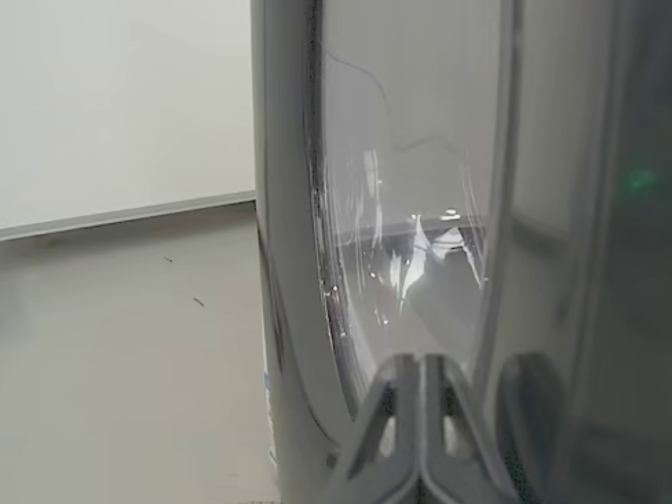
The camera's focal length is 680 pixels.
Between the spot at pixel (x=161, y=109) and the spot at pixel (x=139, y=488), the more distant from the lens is the spot at pixel (x=161, y=109).
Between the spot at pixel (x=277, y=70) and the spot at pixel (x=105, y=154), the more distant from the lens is the spot at pixel (x=105, y=154).
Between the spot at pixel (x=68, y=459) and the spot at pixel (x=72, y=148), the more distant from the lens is the spot at pixel (x=72, y=148).
